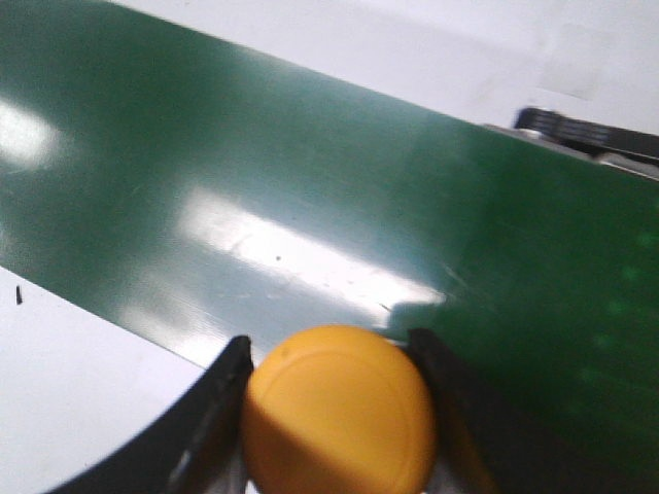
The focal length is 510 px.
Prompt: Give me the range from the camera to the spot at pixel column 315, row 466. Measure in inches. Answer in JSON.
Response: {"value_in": 3.3}

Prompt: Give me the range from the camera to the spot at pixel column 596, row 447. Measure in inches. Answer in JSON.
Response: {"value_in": 7.7}

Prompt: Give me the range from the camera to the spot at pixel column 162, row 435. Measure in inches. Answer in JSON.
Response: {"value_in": 2.9}

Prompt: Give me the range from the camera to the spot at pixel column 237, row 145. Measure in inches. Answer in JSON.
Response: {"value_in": 9.6}

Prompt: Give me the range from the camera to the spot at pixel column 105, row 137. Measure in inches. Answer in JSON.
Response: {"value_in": 10.3}

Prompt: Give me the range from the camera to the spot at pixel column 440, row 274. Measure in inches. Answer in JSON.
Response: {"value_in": 8.5}

